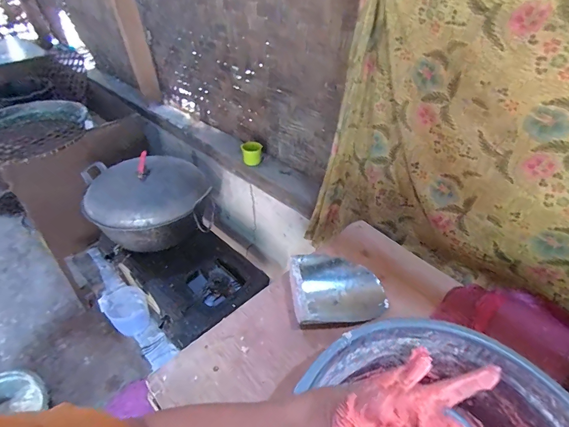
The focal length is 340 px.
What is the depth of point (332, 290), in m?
0.734
